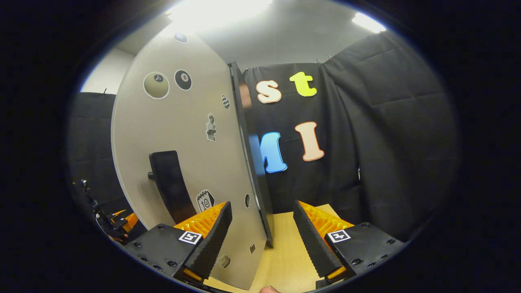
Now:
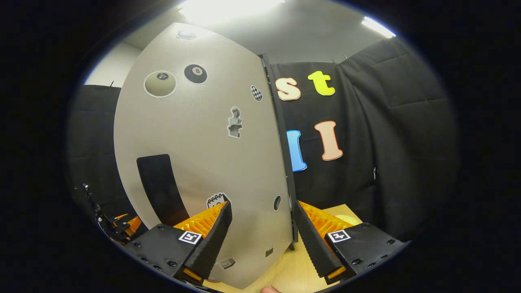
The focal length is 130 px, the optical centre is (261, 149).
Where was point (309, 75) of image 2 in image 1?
[291, 76]
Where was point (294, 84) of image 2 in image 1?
[275, 87]
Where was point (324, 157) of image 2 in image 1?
[304, 157]
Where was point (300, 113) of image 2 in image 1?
[281, 115]
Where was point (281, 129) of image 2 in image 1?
[244, 134]
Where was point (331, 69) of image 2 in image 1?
[314, 69]
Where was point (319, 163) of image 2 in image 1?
[299, 164]
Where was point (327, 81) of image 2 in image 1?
[309, 82]
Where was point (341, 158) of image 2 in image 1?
[322, 158]
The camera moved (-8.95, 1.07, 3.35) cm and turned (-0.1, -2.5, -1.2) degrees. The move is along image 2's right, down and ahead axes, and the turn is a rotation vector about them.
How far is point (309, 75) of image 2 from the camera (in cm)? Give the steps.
Same point in image 1: (291, 76)
Lens distortion: too large to triangulate
Depth ~ 79.4 cm
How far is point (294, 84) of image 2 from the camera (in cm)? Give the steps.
Same point in image 1: (275, 87)
Lens distortion: too large to triangulate
Depth ~ 80.7 cm
